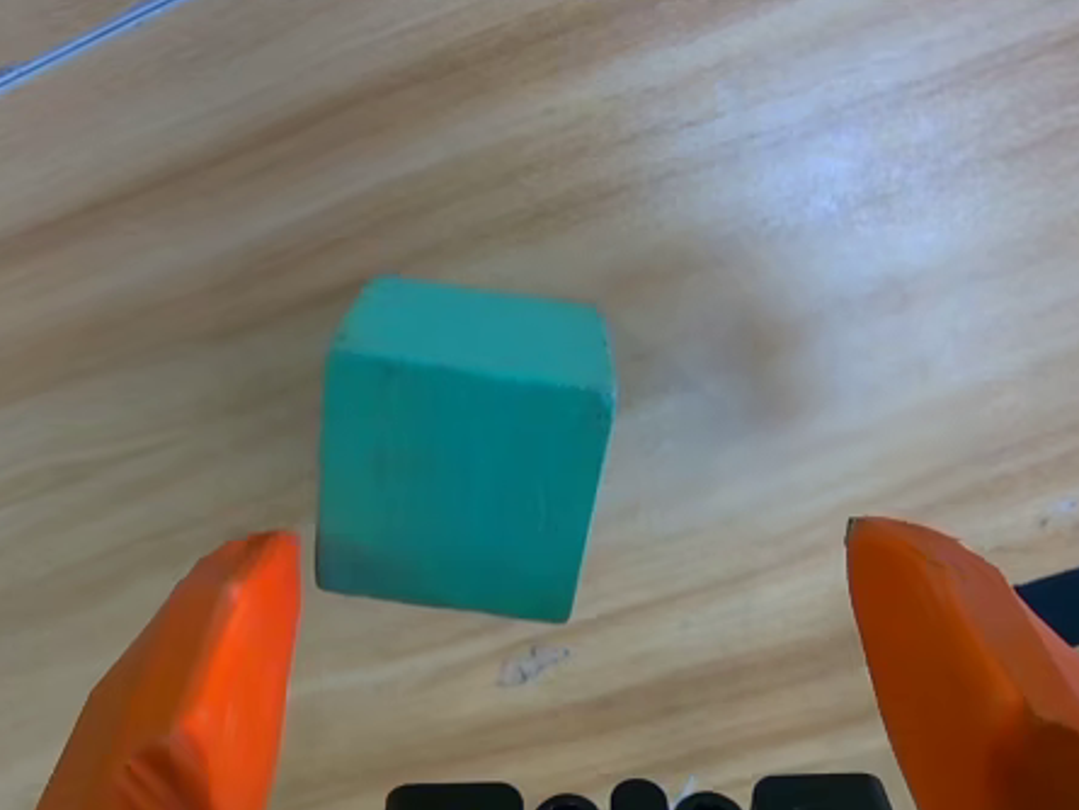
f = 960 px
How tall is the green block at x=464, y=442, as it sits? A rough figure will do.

41 millimetres.

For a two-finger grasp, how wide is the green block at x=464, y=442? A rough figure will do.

40 millimetres.

